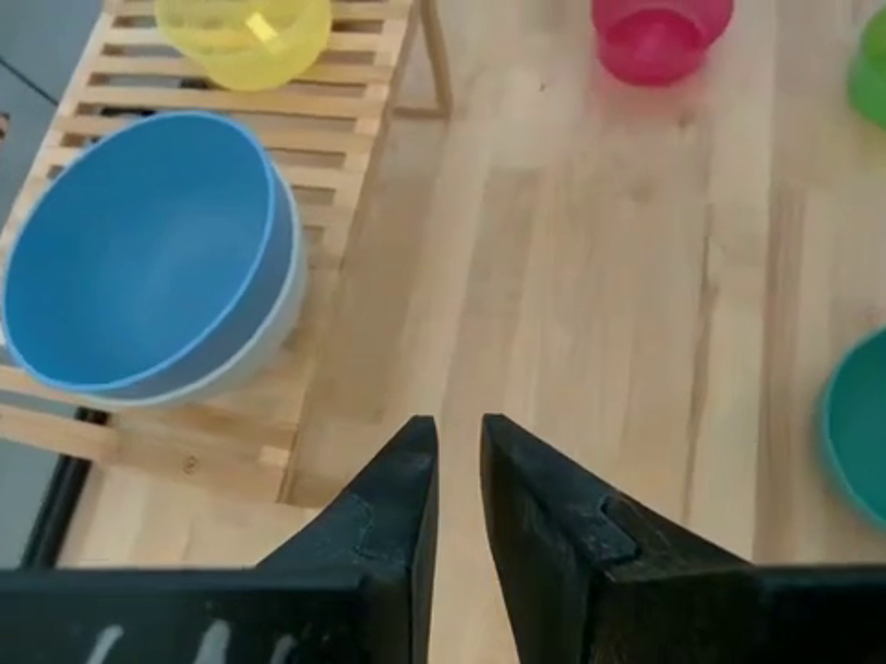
> How much is the width of the blue bowl seen at (148,268)? [centimetres]
14.6 centimeters
> Could you estimate how far the blue bowl seen at (148,268) is from the camera? [centimetres]
33.6 centimeters
> What is the Euclidean distance between the blue bowl seen at (148,268) and the yellow bowl seen at (216,35)? [centimetres]
18.4 centimeters
